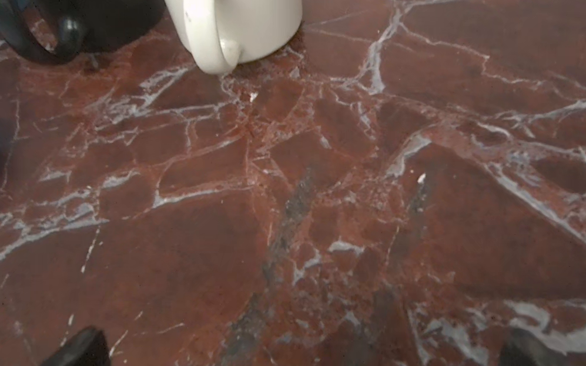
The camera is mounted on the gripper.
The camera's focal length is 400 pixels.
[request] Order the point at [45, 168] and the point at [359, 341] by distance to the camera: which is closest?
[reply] the point at [359, 341]
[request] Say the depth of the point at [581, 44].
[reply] 22.2 cm
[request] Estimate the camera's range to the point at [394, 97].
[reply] 21.6 cm
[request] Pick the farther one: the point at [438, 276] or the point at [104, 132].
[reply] the point at [104, 132]
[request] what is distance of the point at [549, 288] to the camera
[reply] 16.1 cm
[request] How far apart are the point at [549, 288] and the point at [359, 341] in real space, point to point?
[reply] 7.7 cm
